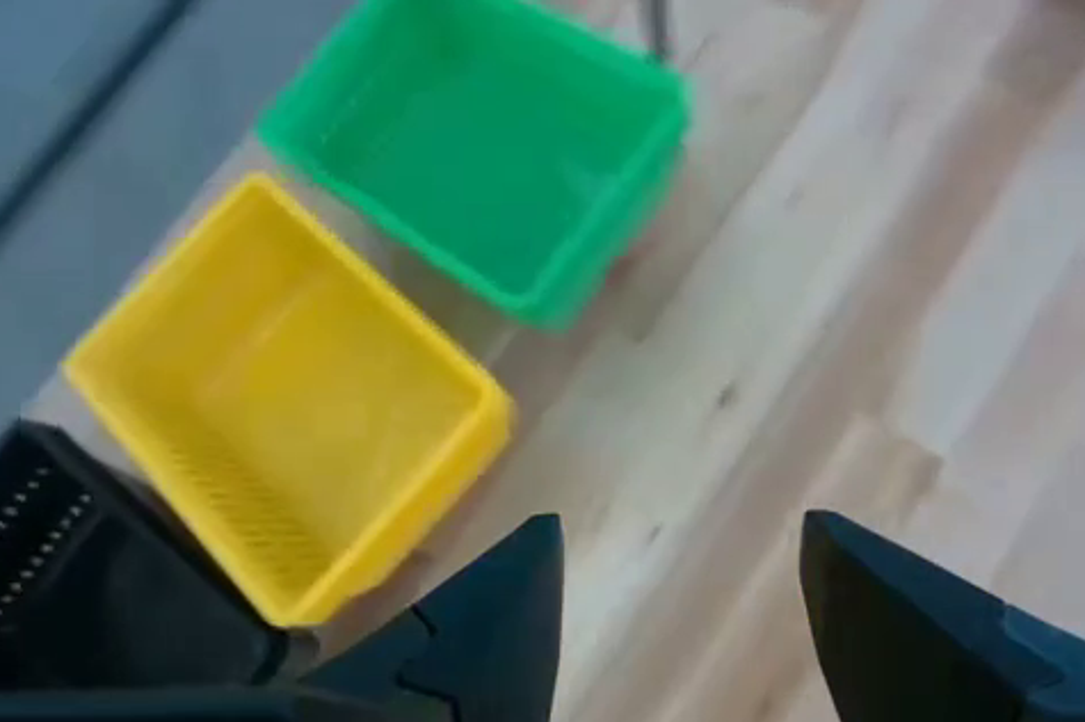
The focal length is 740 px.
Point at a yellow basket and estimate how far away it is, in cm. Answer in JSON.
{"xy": [302, 412], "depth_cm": 37.4}
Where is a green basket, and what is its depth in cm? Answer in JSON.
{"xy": [492, 129], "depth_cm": 37.5}
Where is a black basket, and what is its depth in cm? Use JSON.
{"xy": [53, 590], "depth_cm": 34.5}
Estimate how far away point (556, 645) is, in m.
0.10
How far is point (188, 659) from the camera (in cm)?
34.0
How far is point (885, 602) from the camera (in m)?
0.08
